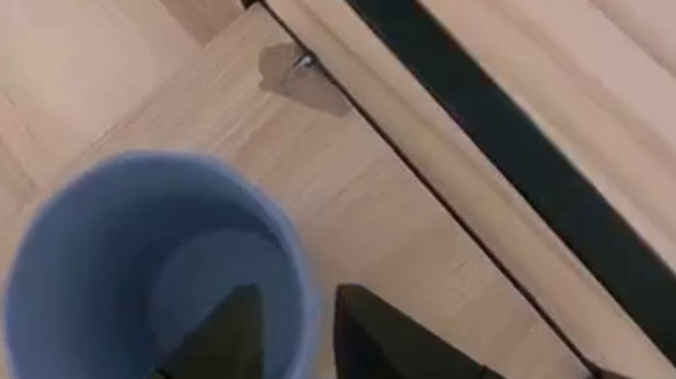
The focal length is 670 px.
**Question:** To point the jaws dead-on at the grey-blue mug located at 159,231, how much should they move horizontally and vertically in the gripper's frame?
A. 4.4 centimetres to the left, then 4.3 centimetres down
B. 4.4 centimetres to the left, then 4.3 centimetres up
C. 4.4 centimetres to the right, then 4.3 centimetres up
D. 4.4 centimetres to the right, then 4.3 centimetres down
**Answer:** A. 4.4 centimetres to the left, then 4.3 centimetres down

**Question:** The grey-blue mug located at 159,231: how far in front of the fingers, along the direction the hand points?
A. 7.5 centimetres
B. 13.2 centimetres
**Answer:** B. 13.2 centimetres

